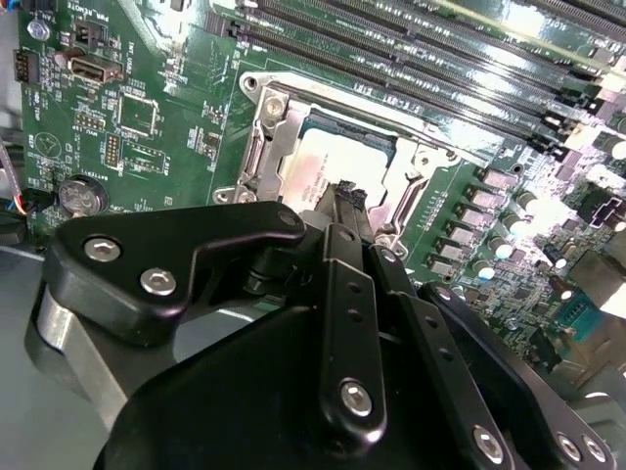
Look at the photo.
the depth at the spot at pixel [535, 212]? The range from the camera to the spot at pixel [535, 212] is 18.0 cm.
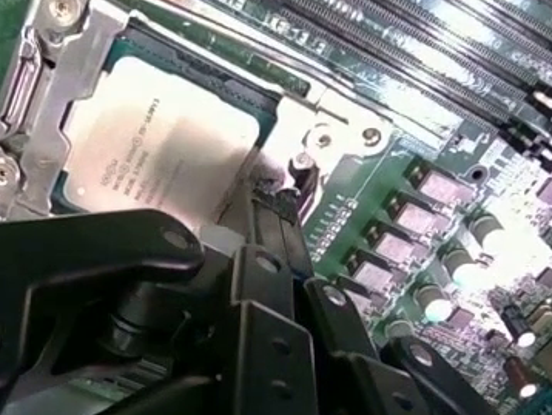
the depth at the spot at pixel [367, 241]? The range from the camera to the spot at pixel [367, 241] is 17.7 cm.
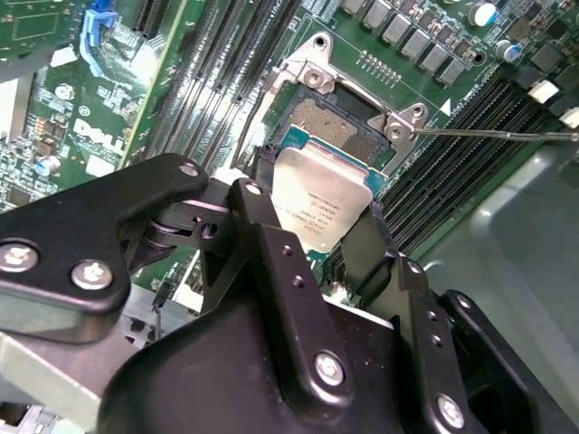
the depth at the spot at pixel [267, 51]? The range from the camera to the spot at pixel [267, 51] is 15.6 cm.
